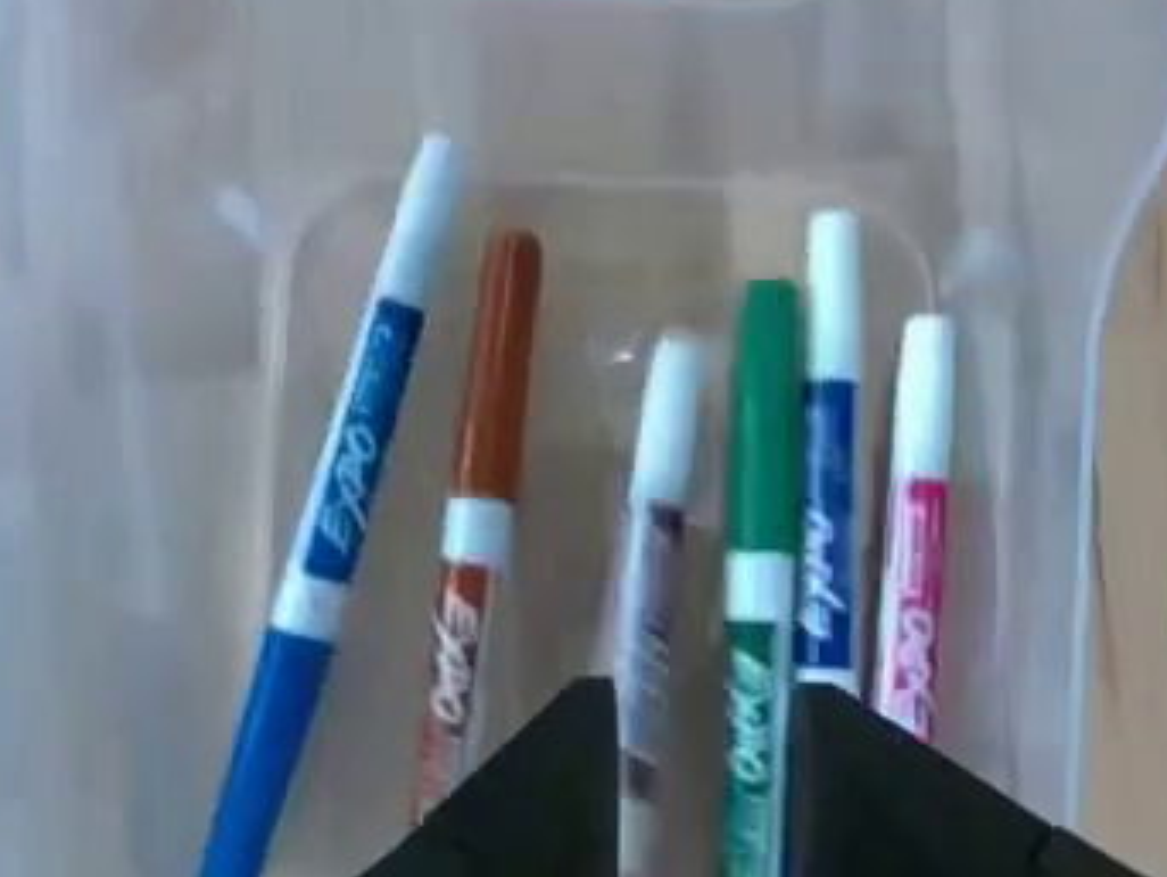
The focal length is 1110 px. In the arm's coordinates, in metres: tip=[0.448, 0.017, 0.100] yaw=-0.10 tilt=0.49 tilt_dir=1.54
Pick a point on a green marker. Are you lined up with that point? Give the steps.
Green marker: pixel (752, 612)
Where the gripper would land: (702, 730)
Gap right in the picture ≈ 0.008 m
Gap up in the picture ≈ 0.019 m
Picture right, in the arm's axes = (cos(yaw), sin(yaw)) = (cos(-0.10), sin(-0.10)) = (0.995, -0.100)
Picture up, in the arm's axes = (-sin(yaw), cos(yaw)) = (0.100, 0.995)
Move = gap right × picture right + gap up × picture up = 0.008 × (0.995, -0.100) + 0.019 × (0.100, 0.995) = (0.010, 0.018) m
Goal = tip + move = (0.448, 0.017) + (0.010, 0.018) = (0.458, 0.035) m
Length of the move = √(0.010² + 0.018²) = 0.021 m
Lined up (within 0.02 m)? 0.021 ≥ 0.02, so no
